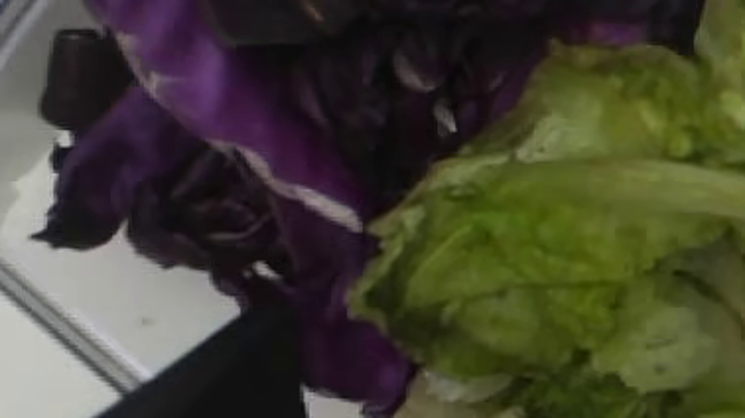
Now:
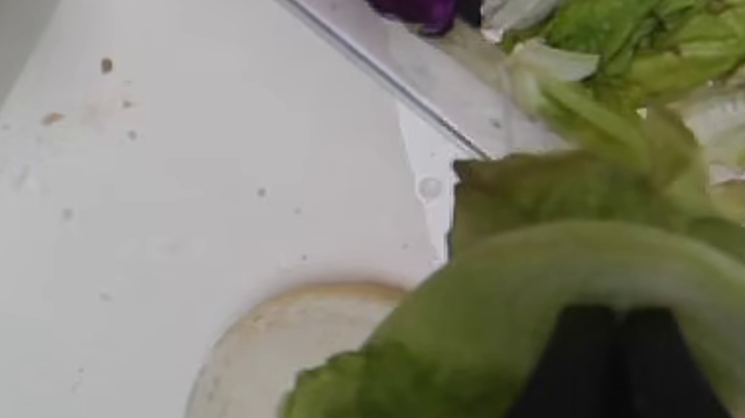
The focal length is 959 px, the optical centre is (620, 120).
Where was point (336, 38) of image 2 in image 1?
hidden
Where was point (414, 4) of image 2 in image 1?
[356, 375]
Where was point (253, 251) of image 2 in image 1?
out of view
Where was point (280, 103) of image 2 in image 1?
out of view
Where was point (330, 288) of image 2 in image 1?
out of view
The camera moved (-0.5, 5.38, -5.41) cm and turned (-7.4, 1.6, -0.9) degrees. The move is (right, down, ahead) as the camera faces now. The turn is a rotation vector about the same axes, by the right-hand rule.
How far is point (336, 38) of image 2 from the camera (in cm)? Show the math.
Match in image 1: hidden, so can't triangulate
Depth by eye ~ 27.3 cm
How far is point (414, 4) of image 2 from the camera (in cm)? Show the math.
Match in image 1: (356, 375)
Lens distortion: small
With the camera's turn undone = (356, 375) rotated by (7.4, -1.6, 0.9) degrees = (331, 243)
Parallax in y = 243 - 4 = 239 px
Pixels from centre = 243 - 120 = 123 px
Depth = (focal length * move down - pixels from centre * move ahead) / parallax = (959 * 5.38 - 123 * (-5.41)) / 239 = (5159.42 - (-665.43)) / 239 = 5824.85 / 239 = 24.4 cm
